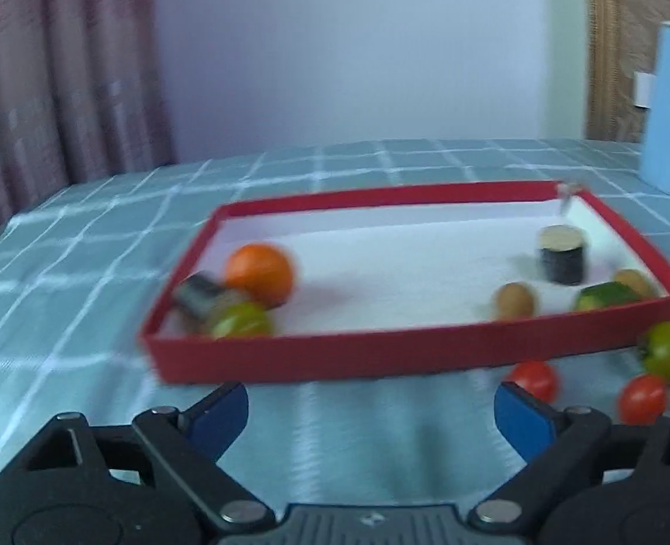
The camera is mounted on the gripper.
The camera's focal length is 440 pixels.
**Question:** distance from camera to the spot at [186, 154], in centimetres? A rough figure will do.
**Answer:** 130 cm.

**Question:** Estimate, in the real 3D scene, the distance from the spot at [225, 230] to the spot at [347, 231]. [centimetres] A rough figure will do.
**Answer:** About 10 cm apart.

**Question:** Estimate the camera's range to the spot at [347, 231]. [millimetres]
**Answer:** Looks like 357 mm.

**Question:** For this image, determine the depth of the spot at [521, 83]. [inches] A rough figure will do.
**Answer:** It's 38 in away.

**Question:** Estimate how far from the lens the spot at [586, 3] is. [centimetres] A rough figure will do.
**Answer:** Maybe 80 cm.

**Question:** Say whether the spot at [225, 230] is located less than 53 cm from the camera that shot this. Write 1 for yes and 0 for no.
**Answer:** 1

